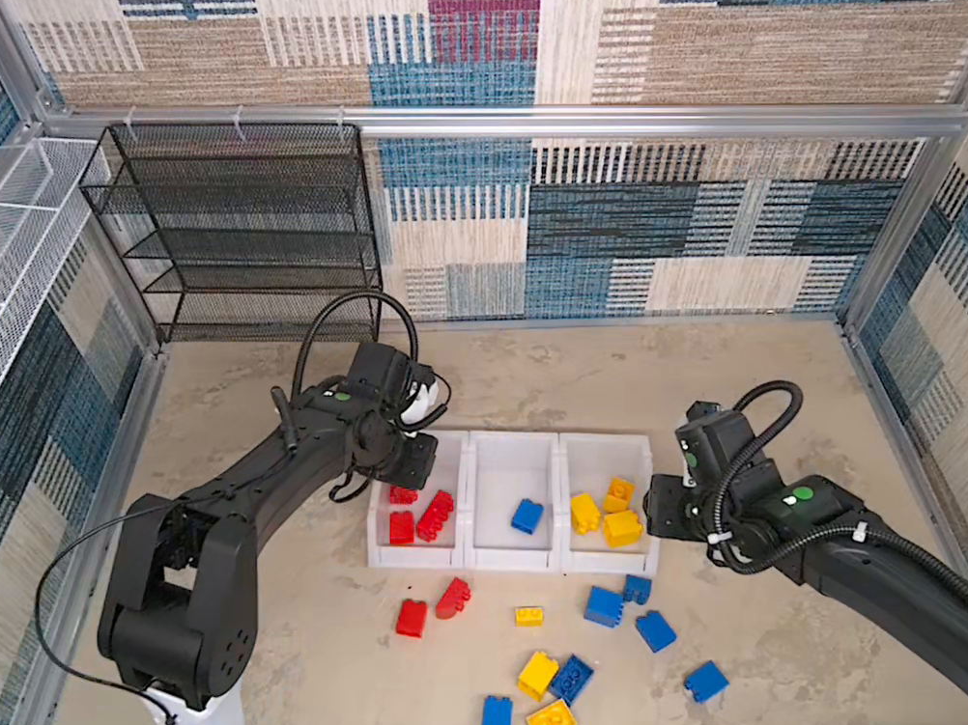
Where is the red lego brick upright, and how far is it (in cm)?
(412, 617), 92.2 cm
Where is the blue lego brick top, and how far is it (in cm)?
(636, 588), 90.9 cm
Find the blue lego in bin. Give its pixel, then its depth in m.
(526, 516), 0.995 m
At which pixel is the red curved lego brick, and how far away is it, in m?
(455, 597), 0.904 m
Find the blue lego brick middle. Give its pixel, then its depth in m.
(656, 634), 0.893 m
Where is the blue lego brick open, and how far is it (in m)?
(603, 606), 0.899 m
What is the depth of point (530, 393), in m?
1.136
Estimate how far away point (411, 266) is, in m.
1.179
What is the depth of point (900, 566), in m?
0.524
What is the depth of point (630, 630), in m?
0.900
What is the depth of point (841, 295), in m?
1.238
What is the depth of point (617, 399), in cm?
113.8
